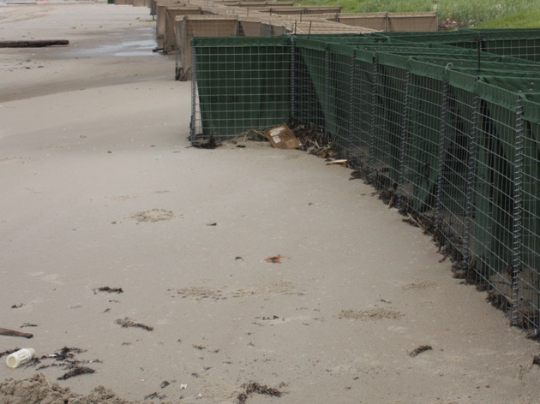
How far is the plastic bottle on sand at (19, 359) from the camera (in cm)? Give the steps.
Endpoints: (6, 364), (35, 350)
True size ≈ 16.4 cm
Apparent size = √((35 - 6)² + (364 - 350)²) = 32 px
Focal length ≈ 890 px
Depth = focal length · true size / apparent size = 890 · 16.4 / 32 = 456.1 cm
